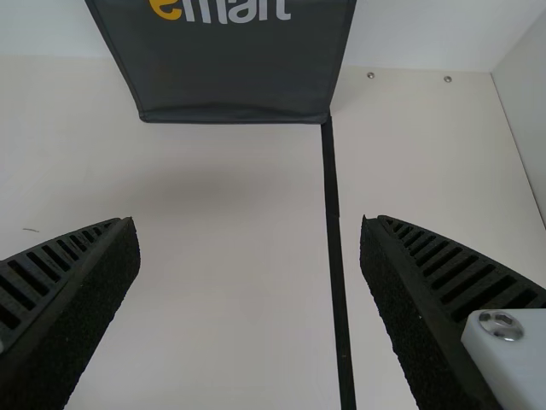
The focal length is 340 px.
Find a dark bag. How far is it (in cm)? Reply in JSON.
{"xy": [241, 61], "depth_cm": 41.8}
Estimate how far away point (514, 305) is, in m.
0.072
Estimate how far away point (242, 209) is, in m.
0.470
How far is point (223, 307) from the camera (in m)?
0.414
